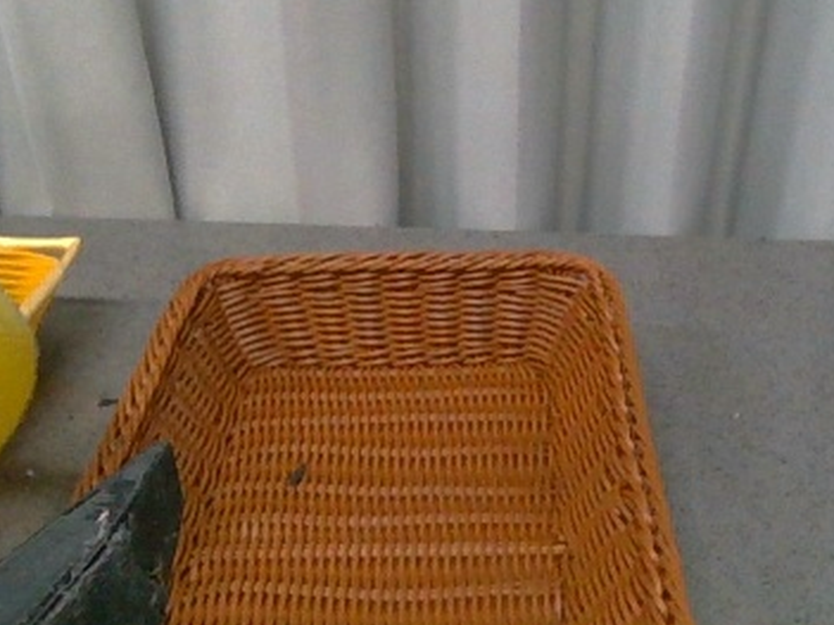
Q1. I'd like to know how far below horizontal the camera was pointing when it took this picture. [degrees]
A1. 33°.

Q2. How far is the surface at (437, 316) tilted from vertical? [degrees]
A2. 18°.

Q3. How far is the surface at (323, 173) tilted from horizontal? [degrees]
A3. 83°.

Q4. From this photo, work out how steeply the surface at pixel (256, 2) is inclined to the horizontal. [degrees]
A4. 85°.

